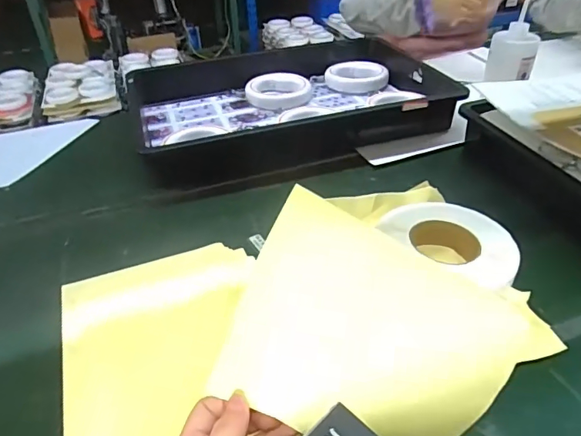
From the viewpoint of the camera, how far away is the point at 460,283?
1.247 feet

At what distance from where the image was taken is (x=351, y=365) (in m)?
0.378

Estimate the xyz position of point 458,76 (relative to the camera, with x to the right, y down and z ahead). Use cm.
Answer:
(41.6, -35.1, 115.4)

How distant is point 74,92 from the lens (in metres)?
2.196

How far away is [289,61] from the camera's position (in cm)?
104.5

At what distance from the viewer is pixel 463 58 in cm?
117.4

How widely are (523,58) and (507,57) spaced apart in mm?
29

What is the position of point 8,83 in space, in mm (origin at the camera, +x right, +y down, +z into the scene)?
(-1364, -649, 2248)

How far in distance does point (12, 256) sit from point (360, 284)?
0.467 meters

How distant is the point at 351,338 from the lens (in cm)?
38.5

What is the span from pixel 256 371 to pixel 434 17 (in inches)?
35.13

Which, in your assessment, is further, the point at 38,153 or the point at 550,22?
the point at 550,22

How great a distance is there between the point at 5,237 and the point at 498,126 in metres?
0.728

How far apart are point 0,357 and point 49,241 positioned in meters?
0.179

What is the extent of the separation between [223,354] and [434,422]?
17.1cm

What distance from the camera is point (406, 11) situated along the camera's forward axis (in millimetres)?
1003

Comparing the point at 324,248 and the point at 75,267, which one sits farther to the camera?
the point at 75,267

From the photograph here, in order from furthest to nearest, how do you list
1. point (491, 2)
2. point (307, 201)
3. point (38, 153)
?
point (491, 2)
point (38, 153)
point (307, 201)

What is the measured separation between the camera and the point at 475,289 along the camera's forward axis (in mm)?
377

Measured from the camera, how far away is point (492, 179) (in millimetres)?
718

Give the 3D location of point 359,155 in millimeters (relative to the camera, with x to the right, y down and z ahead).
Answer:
(117, -106, 788)

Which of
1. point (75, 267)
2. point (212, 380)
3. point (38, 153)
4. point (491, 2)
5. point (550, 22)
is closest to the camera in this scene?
point (212, 380)

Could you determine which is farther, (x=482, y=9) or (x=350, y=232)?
(x=482, y=9)
